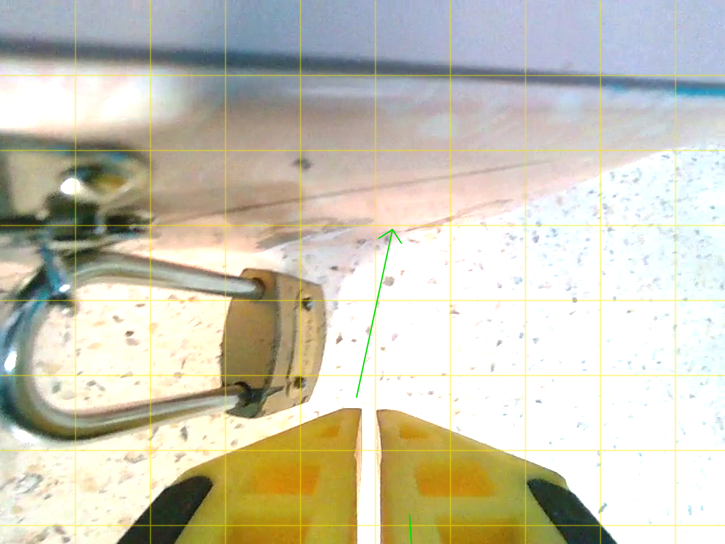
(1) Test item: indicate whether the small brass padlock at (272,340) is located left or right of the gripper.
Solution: Left.
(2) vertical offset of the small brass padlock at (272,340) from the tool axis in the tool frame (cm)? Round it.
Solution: 2 centimeters up.
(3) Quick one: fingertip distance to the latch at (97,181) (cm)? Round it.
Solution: Around 7 centimeters to the latch at (97,181).
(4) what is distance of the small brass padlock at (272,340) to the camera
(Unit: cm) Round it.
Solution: Estimated at 9 centimeters.
